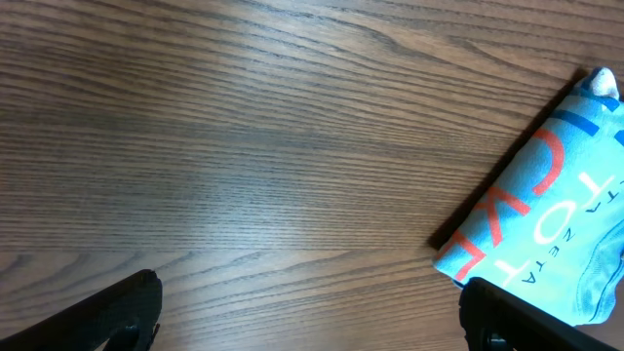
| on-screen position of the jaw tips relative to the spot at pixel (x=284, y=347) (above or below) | Above. |
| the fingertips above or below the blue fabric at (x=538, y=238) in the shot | Below. |
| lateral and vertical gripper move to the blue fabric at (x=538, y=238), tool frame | 17.4 cm to the right and 7.7 cm down. |
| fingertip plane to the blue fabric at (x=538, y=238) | 12.5 cm. |
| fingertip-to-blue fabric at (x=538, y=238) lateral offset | 17.4 cm to the right. |
